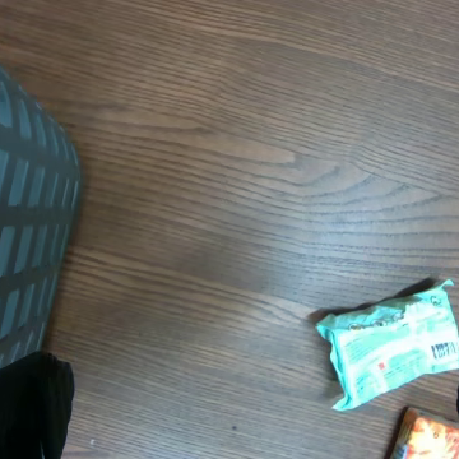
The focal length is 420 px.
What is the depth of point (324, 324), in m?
0.331
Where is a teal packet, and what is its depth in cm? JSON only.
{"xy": [395, 338], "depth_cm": 33.4}
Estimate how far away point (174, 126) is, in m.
0.346
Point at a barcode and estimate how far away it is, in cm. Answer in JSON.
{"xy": [444, 349], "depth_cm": 34.3}
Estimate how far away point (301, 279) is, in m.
0.355
